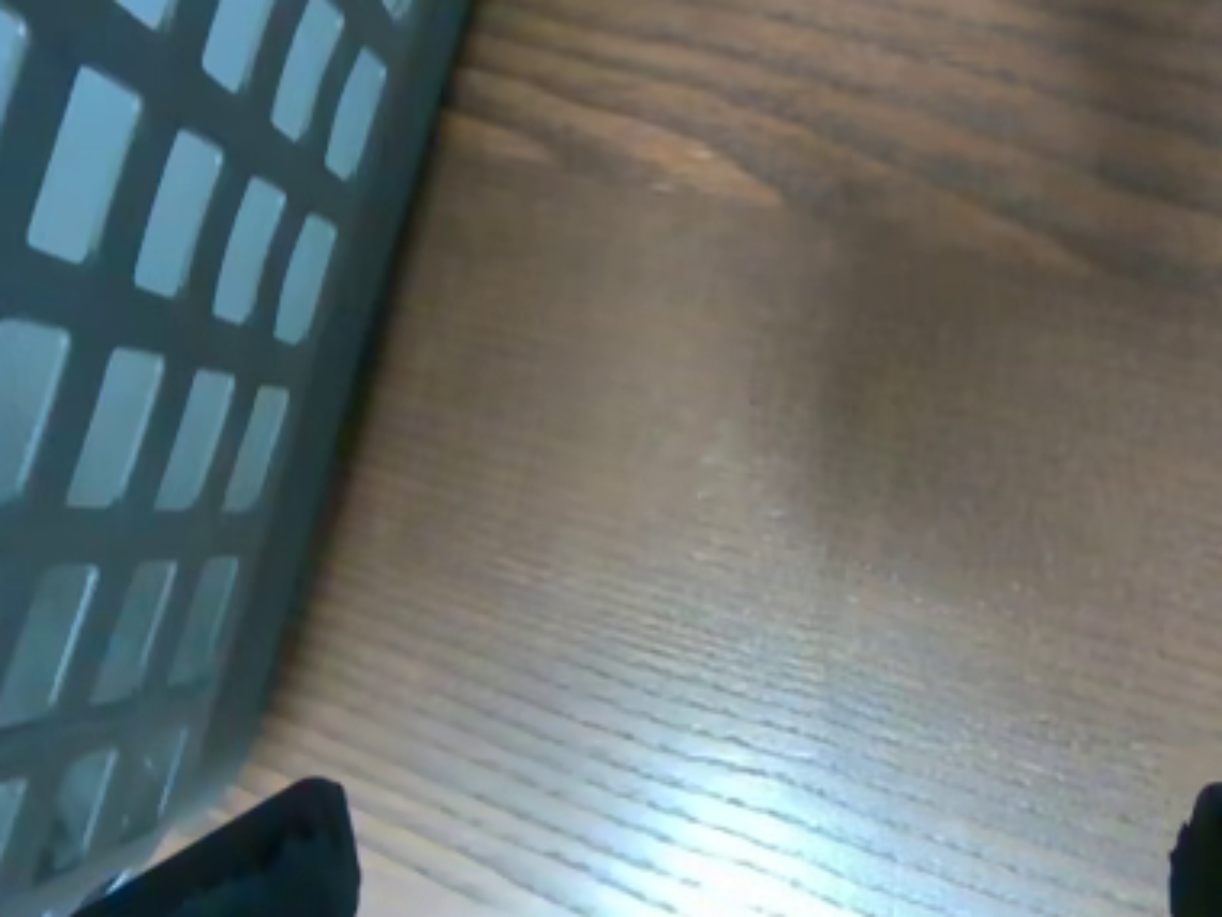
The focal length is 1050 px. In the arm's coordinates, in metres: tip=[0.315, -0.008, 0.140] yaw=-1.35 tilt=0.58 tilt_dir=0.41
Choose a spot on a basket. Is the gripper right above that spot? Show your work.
Basket: at (14, 374)
Going straight down, the gripper lands at: (829, 689)
Gap right in the image ~ -0.107 m
Gap up in the image ~ 0.052 m
Image right, in the arm's axes = (cos(yaw), sin(yaw)) = (cos(-1.35), sin(-1.35)) = (0.219, -0.976)
Image up, in the arm's axes = (-sin(yaw), cos(yaw)) = (0.976, 0.219)
Move = gap right * image right + gap up * image up = -0.107 * (0.219, -0.976) + 0.052 * (0.976, 0.219) = (0.027, 0.116) m
Goal = tip + move = (0.315, -0.008) + (0.027, 0.116) = (0.342, 0.108) m
Distance to move = sqrt(0.027**2 + 0.116**2) = 0.119 m
Lined up (within 0.02 m)? 0.119 >= 0.02, so no
